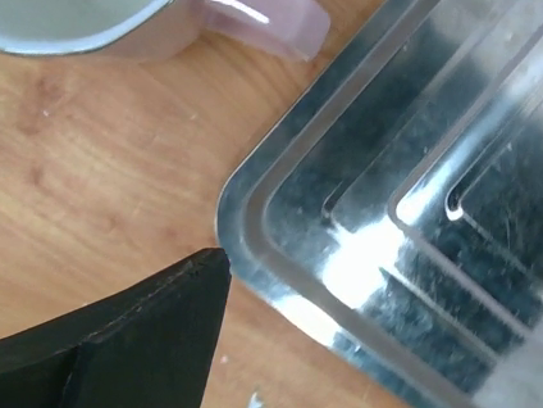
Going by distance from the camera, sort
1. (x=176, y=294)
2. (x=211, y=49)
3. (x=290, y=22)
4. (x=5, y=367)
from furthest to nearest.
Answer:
(x=211, y=49), (x=290, y=22), (x=176, y=294), (x=5, y=367)

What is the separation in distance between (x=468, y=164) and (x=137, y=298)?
19.1 centimetres

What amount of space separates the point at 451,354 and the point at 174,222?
15.1 centimetres

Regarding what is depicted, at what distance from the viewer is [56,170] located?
26.1cm

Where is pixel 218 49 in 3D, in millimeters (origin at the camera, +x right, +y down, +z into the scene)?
(-22, -68, 253)

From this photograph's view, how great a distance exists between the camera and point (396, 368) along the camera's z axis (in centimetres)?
26.9

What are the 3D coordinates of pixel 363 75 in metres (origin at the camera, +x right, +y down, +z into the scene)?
(0.042, -0.059, 0.249)

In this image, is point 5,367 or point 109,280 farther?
point 109,280

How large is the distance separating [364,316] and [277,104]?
0.11m

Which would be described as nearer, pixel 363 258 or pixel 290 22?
pixel 290 22

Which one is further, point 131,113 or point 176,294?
point 131,113

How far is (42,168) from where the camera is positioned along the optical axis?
26.1 cm

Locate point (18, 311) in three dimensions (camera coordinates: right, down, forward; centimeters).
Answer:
(-10.9, 4.7, 27.1)

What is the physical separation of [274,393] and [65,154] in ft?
0.48

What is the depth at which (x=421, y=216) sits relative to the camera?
10.30 inches

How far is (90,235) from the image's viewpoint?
266 millimetres

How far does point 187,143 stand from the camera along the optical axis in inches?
10.19

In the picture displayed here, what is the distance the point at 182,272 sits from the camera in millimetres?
132

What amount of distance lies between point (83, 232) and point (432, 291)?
16.3 cm

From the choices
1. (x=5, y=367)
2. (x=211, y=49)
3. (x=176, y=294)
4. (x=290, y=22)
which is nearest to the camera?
(x=5, y=367)

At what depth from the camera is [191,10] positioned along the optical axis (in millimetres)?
165

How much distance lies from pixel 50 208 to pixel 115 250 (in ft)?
0.11

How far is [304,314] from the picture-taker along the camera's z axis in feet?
0.86
